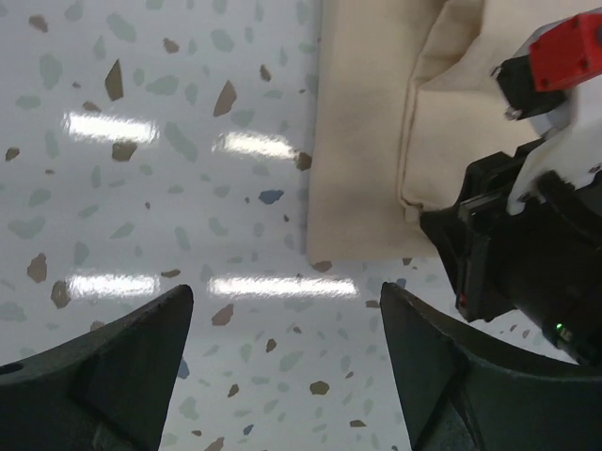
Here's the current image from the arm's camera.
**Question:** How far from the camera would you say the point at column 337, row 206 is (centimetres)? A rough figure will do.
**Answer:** It's about 28 cm away.

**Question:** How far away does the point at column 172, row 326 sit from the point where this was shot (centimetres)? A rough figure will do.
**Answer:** About 12 cm from the camera.

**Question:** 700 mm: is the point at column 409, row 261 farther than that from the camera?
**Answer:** no

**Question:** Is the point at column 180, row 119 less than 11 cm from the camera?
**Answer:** no

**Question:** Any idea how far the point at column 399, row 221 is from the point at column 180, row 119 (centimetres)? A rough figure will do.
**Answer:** approx 18 cm

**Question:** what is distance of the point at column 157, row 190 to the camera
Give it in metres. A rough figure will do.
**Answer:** It's 0.26 m away.

